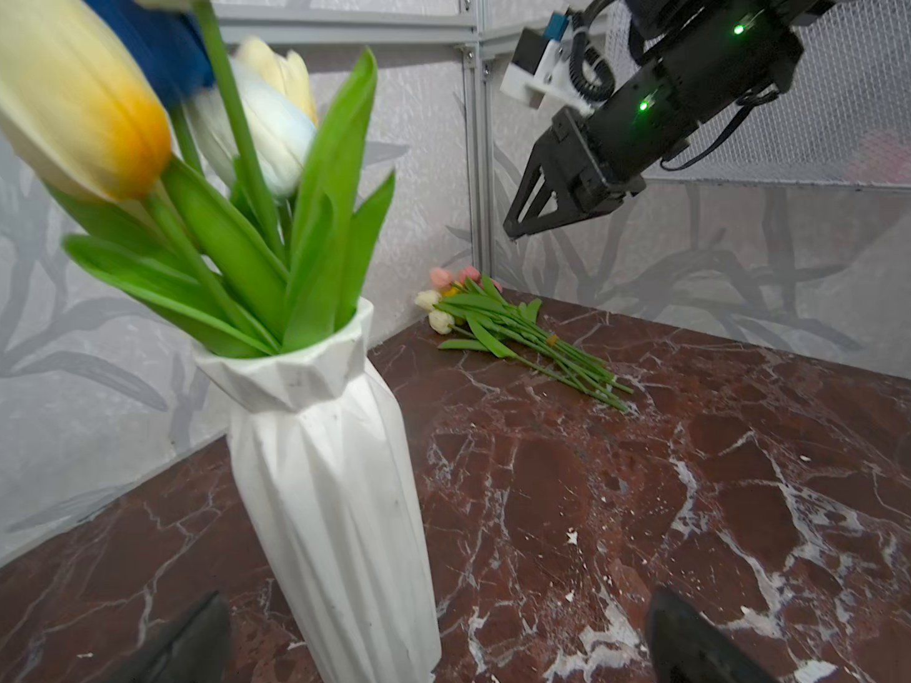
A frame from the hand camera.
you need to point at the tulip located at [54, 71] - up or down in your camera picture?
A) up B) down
A
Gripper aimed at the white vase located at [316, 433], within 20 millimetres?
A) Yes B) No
B
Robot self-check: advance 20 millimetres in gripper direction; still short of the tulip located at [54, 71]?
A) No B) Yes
B
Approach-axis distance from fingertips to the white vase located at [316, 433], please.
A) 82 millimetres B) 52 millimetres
A
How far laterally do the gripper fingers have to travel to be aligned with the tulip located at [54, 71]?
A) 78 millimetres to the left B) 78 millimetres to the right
A
